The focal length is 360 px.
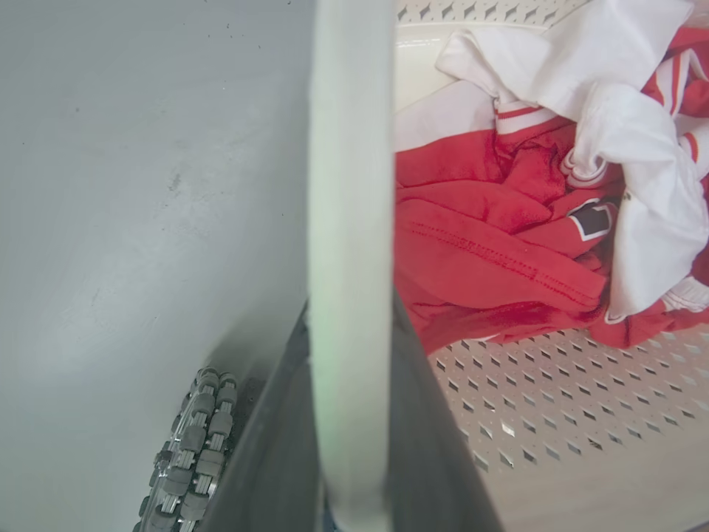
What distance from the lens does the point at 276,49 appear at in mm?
388

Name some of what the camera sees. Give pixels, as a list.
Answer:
- laundry basket (631, 414)

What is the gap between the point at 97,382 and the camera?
1.442 ft

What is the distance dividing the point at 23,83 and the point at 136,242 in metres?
0.19

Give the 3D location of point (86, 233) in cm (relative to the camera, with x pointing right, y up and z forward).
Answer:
(-29.8, 3.7, 40.2)

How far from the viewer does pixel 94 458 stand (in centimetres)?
42.8

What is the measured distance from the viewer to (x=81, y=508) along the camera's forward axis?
0.42 m

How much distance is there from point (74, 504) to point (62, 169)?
0.39 metres

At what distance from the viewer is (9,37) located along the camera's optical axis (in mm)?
343

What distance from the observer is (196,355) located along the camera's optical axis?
43.8cm

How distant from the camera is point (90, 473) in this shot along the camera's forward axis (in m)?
0.42

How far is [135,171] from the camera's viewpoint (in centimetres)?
39.7

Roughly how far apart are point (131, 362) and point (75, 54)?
0.34 m

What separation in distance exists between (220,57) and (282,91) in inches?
2.85

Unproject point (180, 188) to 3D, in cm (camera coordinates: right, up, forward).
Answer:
(-19.7, 8.8, 41.0)
